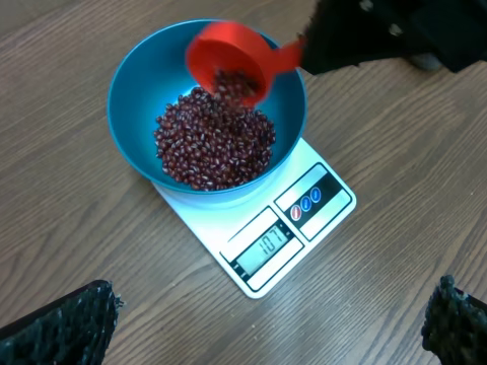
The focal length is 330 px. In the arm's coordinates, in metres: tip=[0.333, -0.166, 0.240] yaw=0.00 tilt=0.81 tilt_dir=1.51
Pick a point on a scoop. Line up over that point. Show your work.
Scoop: pixel (229, 49)
Spot straight below the gripper: (258, 301)
Gap right in the picture ≈ -0.028 m
Gap up in the picture ≈ 0.161 m
Picture right, in the arm's axes = (cos(yaw), sin(yaw)) = (cos(0.00), sin(0.00)) = (1.000, 0.000)
Picture up, in the arm's axes = (-sin(yaw), cos(yaw)) = (0.000, 1.000)
Move = gap right * picture right + gap up * picture up = -0.028 * (1.000, 0.000) + 0.161 * (0.000, 1.000) = (-0.028, 0.161) m
New position = tip + move = (0.333, -0.166) + (-0.028, 0.161) = (0.305, -0.005) m
Length of the move = sqrt((-0.028)^2 + 0.161^2) = 0.163 m
Lined up to begin with (within 0.02 m)? 0.163 >= 0.02, so no
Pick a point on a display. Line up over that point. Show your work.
Display: pixel (272, 239)
Spot straight below the gripper: (258, 301)
Gap right in the picture ≈ 0.012 m
Gap up in the picture ≈ 0.059 m
Picture right, in the arm's axes = (cos(yaw), sin(yaw)) = (cos(0.00), sin(0.00)) = (1.000, 0.000)
Picture up, in the arm's axes = (-sin(yaw), cos(yaw)) = (0.000, 1.000)
Move = gap right * picture right + gap up * picture up = 0.012 * (1.000, 0.000) + 0.059 * (0.000, 1.000) = (0.012, 0.059) m
New position = tip + move = (0.333, -0.166) + (0.012, 0.059) = (0.345, -0.107) m
Length of the move = sqrt(0.012^2 + 0.059^2) = 0.060 m
Lined up to begin with (within 0.02 m)? 0.060 >= 0.02, so no
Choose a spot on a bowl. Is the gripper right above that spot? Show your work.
Bowl: pixel (152, 79)
Spot straight below the gripper: (258, 301)
Gap right in the picture ≈ -0.110 m
Gap up in the picture ≈ 0.199 m
Picture right, in the arm's axes = (cos(yaw), sin(yaw)) = (cos(0.00), sin(0.00)) = (1.000, 0.000)
Picture up, in the arm's axes = (-sin(yaw), cos(yaw)) = (0.000, 1.000)
Move = gap right * picture right + gap up * picture up = -0.110 * (1.000, 0.000) + 0.199 * (0.000, 1.000) = (-0.110, 0.199) m
New position = tip + move = (0.333, -0.166) + (-0.110, 0.199) = (0.223, 0.033) m
Length of the move = sqrt((-0.110)^2 + 0.199^2) = 0.227 m
Lined up (within 0.02 m)? 0.227 >= 0.02, so no
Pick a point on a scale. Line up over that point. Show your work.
Scale: pixel (259, 224)
Spot straight below the gripper: (258, 301)
Gap right in the picture ≈ -0.002 m
Gap up in the picture ≈ 0.073 m
Picture right, in the arm's axes = (cos(yaw), sin(yaw)) = (cos(0.00), sin(0.00)) = (1.000, 0.000)
Picture up, in the arm's axes = (-sin(yaw), cos(yaw)) = (0.000, 1.000)
Move = gap right * picture right + gap up * picture up = -0.002 * (1.000, 0.000) + 0.073 * (0.000, 1.000) = (-0.002, 0.073) m
New position = tip + move = (0.333, -0.166) + (-0.002, 0.073) = (0.331, -0.093) m
Length of the move = sqrt((-0.002)^2 + 0.073^2) = 0.073 m
Lined up to begin with (within 0.02 m)? 0.073 >= 0.02, so no
